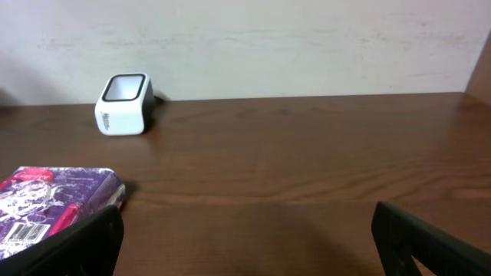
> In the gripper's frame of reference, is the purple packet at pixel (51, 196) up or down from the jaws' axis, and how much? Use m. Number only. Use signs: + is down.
0.09
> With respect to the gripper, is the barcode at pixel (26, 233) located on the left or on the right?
left
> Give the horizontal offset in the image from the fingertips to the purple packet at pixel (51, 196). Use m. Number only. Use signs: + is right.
-0.20
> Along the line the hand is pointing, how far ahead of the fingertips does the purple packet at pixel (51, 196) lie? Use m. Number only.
0.13
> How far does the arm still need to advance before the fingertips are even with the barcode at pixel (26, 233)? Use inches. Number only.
4
